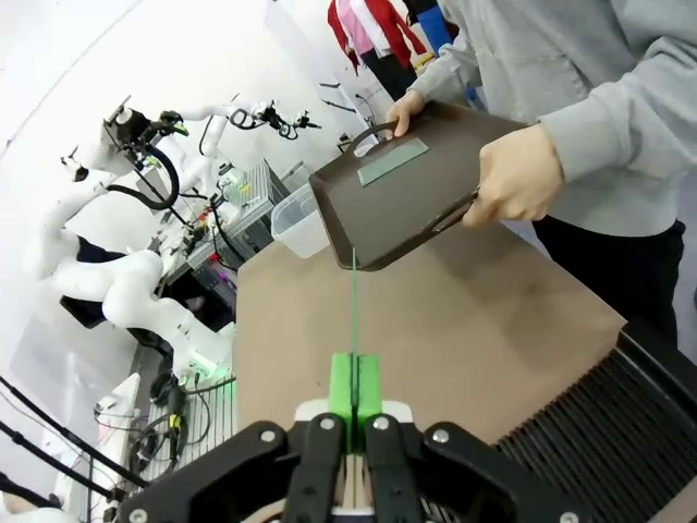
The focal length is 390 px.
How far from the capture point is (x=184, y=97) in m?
2.614

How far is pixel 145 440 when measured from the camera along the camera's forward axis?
39.15 inches

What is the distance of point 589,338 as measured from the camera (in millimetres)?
410

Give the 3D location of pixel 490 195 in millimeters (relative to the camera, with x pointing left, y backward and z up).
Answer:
(-132, -340, 70)

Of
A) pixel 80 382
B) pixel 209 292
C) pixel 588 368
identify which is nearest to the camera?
pixel 588 368

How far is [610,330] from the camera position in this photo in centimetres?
39.8

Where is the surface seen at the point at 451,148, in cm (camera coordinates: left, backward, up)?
(-15.0, -53.4, 17.8)

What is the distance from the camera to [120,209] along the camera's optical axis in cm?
293.7

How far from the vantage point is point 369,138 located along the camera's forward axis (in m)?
0.709

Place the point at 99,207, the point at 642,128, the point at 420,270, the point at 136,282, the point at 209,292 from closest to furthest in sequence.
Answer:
the point at 642,128, the point at 420,270, the point at 136,282, the point at 209,292, the point at 99,207

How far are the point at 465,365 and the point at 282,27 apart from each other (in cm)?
196.6

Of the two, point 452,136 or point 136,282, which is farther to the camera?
point 136,282

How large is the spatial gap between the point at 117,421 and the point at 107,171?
857 millimetres

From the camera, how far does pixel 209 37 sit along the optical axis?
2438 mm

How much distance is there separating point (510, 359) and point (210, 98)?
2.923 metres

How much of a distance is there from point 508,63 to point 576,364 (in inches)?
15.44

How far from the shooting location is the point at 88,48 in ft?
7.242

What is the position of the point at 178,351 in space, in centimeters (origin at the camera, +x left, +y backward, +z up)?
(49.2, -104.2, -23.1)

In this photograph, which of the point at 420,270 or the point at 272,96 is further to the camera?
the point at 272,96

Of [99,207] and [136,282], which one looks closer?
[136,282]

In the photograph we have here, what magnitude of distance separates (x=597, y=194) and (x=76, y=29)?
11.402ft

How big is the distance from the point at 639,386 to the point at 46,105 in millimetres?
3742

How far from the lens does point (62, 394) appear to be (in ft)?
3.140
